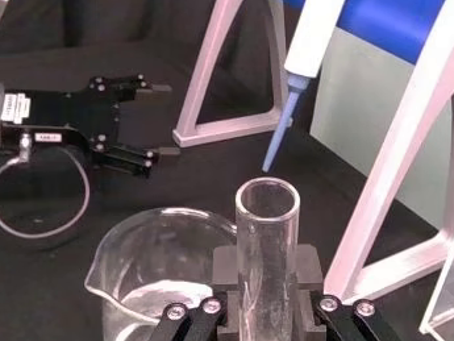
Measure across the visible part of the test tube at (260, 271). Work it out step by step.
True span ≈ 1.5 cm
Edge pixels: (238, 271), (295, 271)
Span in the image = 295 − 238 = 57 px
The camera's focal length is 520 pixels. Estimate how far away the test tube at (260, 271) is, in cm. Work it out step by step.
Depth = focal length × true span / span in the image = 520 × 1.5 / 57 = 13.7 cm
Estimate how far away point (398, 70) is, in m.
0.913
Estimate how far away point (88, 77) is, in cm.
78.2
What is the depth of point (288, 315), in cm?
14.3
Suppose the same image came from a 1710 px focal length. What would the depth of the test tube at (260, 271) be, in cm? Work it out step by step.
Depth = focal length × true span / span in the image = 1710 × 1.5 / 57 = 45.0 cm
